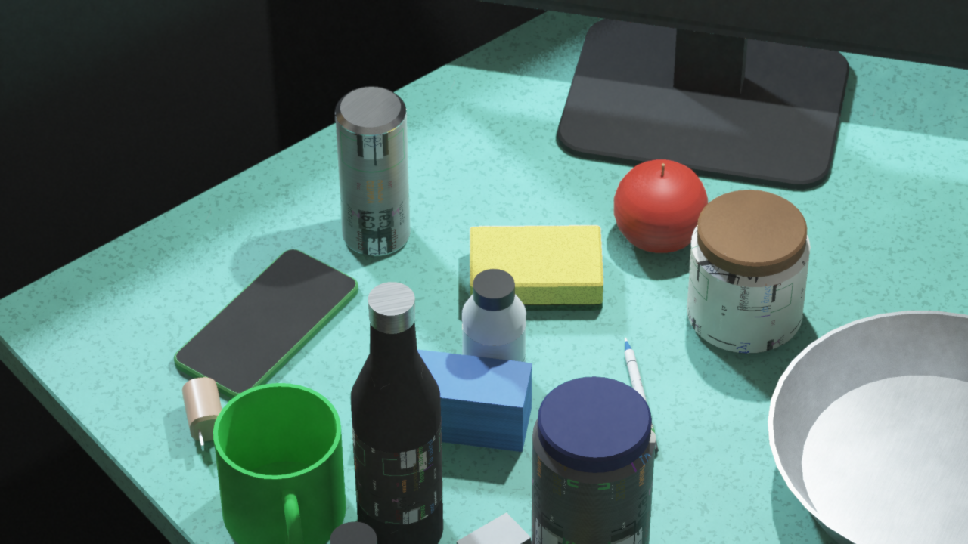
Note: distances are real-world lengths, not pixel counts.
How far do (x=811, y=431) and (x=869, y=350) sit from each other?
7.8cm

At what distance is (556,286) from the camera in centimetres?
203.9

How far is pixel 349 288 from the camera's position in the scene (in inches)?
81.30

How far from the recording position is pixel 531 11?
2.513 m

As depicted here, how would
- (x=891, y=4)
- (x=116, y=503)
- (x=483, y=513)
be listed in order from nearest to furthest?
(x=483, y=513) → (x=891, y=4) → (x=116, y=503)

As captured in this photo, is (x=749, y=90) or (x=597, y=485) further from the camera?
(x=749, y=90)

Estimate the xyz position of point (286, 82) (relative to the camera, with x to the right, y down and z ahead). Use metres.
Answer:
(-0.170, -0.163, 2.347)

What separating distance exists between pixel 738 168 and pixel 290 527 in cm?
53.0

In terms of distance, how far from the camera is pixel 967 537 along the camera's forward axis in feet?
6.225

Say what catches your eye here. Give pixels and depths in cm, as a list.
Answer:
- jar (592, 465): 175.6 cm
- can (373, 171): 203.2 cm

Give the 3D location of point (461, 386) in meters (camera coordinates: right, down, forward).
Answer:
(-0.016, 0.082, 1.940)

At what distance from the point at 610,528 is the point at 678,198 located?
34.8 centimetres

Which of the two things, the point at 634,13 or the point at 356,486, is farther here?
the point at 634,13

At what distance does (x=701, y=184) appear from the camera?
6.818 feet

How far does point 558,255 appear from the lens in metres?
2.060

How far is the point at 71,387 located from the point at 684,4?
1.857 ft

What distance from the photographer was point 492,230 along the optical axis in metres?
2.079

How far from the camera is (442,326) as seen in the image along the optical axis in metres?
2.048
